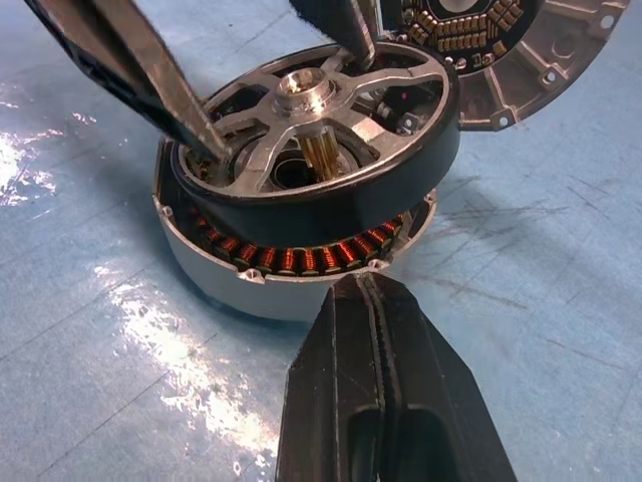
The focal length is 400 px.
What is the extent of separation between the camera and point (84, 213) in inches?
5.97

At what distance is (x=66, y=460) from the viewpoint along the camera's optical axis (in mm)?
106

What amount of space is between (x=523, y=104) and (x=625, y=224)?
9.7cm

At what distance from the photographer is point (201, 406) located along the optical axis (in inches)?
4.64

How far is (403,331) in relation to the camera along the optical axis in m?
0.072

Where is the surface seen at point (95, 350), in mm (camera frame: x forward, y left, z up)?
(123, 68, -34)

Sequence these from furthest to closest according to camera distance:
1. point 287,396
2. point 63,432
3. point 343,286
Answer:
point 63,432, point 343,286, point 287,396

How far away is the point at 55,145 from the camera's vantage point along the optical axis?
0.170m

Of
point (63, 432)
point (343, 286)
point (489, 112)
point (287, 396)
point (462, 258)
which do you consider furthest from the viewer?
point (462, 258)

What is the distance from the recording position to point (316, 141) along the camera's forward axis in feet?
0.356

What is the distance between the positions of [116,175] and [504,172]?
17.5 centimetres

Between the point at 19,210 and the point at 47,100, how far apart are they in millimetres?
67

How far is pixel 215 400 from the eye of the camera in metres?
0.119

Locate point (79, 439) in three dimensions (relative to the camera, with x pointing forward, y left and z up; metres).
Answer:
(0.109, 0.065, -0.055)

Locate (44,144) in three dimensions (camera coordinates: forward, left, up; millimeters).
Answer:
(170, 117, 43)

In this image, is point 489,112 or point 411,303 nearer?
point 411,303

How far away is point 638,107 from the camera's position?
0.756 feet

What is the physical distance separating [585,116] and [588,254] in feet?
0.330

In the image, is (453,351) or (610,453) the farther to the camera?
(610,453)

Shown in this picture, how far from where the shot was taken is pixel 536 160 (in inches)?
7.67

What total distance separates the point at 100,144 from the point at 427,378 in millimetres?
170

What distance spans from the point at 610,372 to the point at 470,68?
4.55 inches

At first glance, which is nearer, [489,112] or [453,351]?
[453,351]
